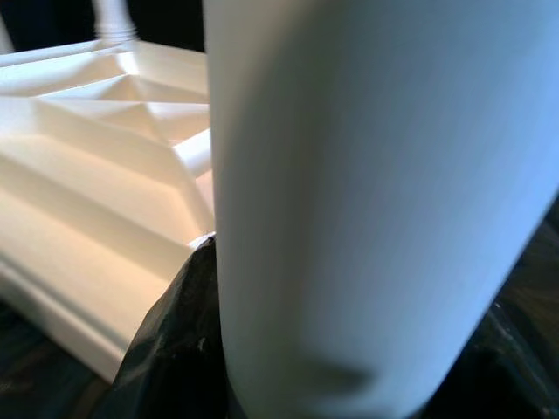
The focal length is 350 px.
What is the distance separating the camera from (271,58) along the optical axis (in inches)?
1.54

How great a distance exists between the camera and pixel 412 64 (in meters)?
0.035

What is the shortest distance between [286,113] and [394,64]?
0.013m

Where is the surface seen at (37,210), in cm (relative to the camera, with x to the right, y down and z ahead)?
(-13.2, 0.3, 18.9)

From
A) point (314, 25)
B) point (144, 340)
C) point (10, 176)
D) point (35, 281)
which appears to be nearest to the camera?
point (314, 25)

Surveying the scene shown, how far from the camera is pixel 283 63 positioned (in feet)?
0.126

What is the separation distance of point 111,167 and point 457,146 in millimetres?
227

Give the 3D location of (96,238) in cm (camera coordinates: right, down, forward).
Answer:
(-8.8, 1.6, 16.7)

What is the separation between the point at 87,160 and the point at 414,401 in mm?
241

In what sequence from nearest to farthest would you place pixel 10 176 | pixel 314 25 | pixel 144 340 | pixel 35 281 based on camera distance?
pixel 314 25
pixel 144 340
pixel 35 281
pixel 10 176

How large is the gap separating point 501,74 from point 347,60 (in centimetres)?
1.7

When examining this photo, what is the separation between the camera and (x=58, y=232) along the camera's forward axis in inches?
6.75

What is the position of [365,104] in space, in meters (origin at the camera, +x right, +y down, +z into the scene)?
(0.009, -0.011, 0.038)

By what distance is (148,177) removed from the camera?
0.693 feet

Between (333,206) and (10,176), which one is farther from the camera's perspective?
(10,176)

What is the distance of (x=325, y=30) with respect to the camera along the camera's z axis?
3.5 centimetres

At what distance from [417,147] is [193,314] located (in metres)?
0.045

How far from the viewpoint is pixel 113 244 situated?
16.4 centimetres

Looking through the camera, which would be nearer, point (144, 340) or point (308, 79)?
point (308, 79)

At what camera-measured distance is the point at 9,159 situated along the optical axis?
23.3 cm

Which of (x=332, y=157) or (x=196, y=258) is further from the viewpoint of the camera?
(x=196, y=258)

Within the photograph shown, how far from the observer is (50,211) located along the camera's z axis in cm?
18.8
